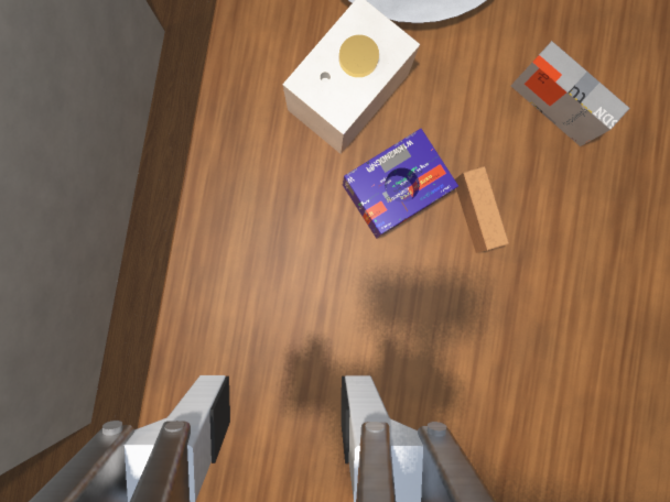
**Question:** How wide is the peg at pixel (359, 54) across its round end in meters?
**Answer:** 0.03 m.

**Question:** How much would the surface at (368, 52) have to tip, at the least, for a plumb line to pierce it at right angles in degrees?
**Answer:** 0°.

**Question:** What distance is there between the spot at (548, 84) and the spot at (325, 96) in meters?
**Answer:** 0.19 m.

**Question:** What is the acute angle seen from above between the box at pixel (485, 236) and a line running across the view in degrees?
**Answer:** 74°.

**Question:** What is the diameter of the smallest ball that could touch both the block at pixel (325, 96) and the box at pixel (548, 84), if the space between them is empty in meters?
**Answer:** 0.09 m.

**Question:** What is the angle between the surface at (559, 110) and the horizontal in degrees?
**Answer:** 90°.

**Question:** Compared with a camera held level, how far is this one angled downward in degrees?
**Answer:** 85°.

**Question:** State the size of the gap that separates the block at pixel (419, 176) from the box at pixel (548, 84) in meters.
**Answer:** 0.10 m.

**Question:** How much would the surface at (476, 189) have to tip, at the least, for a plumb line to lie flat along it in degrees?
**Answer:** 89°.

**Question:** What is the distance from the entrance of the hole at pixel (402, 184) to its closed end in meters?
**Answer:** 0.03 m.

